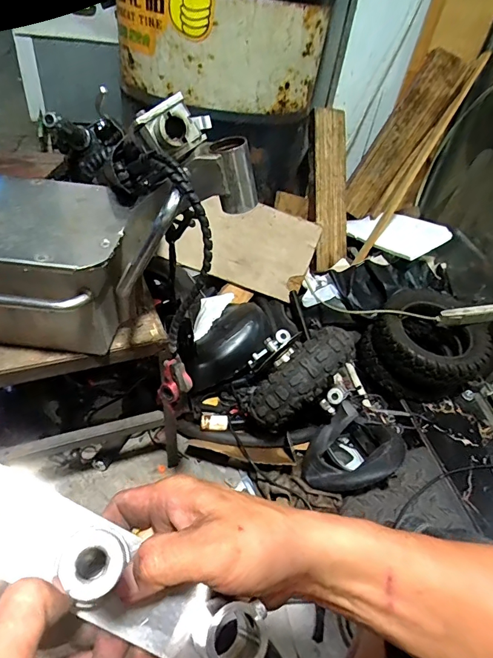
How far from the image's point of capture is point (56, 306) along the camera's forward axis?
523 millimetres

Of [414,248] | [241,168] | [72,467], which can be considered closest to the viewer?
[241,168]

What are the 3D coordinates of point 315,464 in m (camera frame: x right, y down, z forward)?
(0.144, 0.284, 0.873)

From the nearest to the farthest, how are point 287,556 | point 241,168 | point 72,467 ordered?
1. point 287,556
2. point 241,168
3. point 72,467

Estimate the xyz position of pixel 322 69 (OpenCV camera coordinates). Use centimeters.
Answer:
(22.5, -76.8, 123.2)

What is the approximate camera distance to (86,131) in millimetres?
840

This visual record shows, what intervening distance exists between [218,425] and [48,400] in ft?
1.321

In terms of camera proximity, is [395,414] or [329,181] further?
[329,181]

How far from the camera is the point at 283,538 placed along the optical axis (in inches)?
9.59

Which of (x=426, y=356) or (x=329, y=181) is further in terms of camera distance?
(x=329, y=181)

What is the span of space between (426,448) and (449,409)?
0.480 ft

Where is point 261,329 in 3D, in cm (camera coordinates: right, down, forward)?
(3.8, 0.2, 103.4)

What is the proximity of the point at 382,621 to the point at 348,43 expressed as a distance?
135.0 centimetres

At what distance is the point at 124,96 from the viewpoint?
46.13 inches

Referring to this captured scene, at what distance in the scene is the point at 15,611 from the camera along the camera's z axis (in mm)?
190

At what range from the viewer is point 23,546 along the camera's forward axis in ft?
0.829

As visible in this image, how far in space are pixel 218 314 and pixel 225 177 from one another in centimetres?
61.5

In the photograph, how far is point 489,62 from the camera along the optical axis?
3.885ft

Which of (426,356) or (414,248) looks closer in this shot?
(426,356)

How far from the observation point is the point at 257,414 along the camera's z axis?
0.824 metres

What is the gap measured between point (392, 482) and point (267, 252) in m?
0.669

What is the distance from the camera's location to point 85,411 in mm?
978

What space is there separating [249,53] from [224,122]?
159 millimetres
